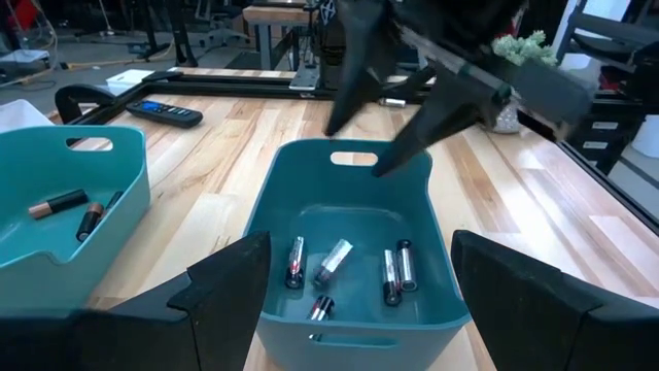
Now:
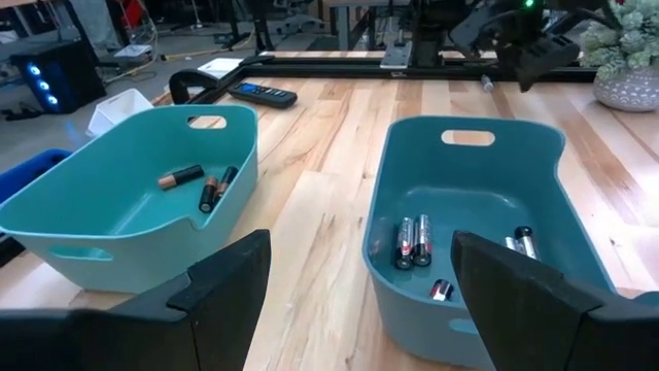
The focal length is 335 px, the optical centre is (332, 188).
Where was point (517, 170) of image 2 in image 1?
[398, 188]
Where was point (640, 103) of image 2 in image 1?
[505, 126]
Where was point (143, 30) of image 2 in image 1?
[39, 33]
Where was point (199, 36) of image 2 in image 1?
[110, 44]
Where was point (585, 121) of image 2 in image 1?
[465, 140]
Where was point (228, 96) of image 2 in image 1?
[126, 114]
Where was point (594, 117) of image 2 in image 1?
[472, 138]
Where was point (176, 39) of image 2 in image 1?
[81, 46]
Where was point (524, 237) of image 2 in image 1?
[403, 249]
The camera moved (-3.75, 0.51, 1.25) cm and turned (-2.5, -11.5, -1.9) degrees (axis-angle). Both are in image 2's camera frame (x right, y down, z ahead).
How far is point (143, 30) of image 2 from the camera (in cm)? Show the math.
In image 1: (39, 33)
Lens distortion: small
Without the rotation = (39, 33) rotated by (2.5, 11.5, 1.9) degrees = (141, 30)
Shift in x = 141 - 143 = -2 px, too small to triangulate
Depth ≈ 423.3 cm
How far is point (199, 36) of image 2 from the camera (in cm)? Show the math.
In image 1: (110, 44)
Lens distortion: small
Without the rotation = (110, 44) rotated by (2.5, 11.5, 1.9) degrees = (198, 36)
Shift in x = 198 - 199 = -1 px, too small to triangulate
Depth ≈ 445.9 cm
